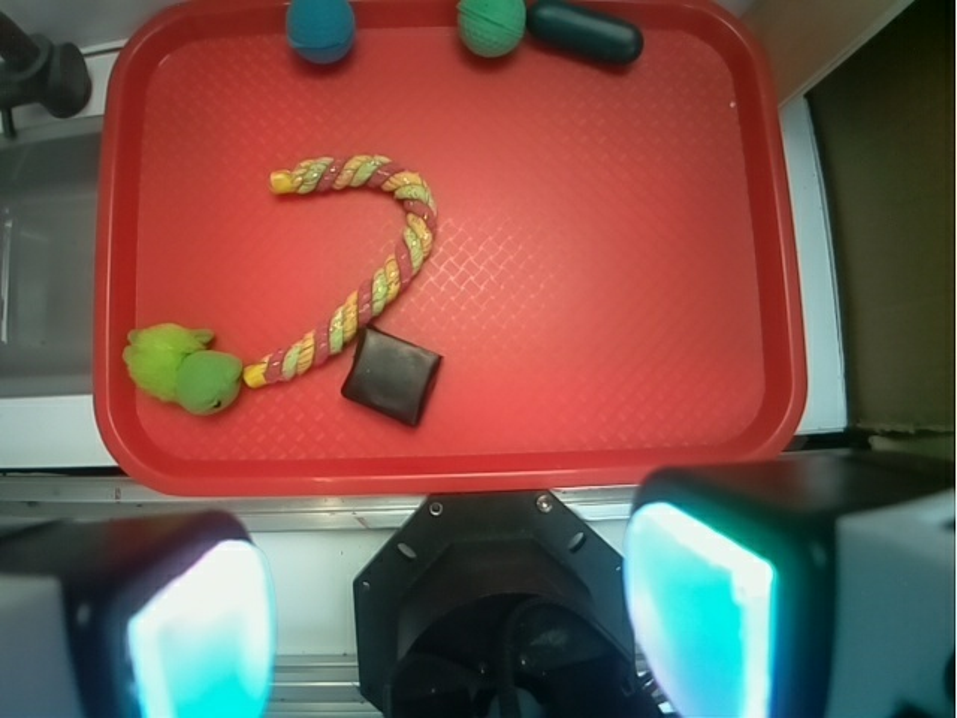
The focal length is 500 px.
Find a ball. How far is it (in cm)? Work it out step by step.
Location: (492, 24)
Opposite edges: (458, 29), (525, 29)
Apparent size = 525 - 458 = 67 px
Physical size ≈ 3.8 cm
Depth = focal length * physical size / apparent size = 500 * 3.8 / 67 = 28.4 cm
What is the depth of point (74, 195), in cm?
29.1
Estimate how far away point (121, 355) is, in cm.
27.8
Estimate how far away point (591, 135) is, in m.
0.297
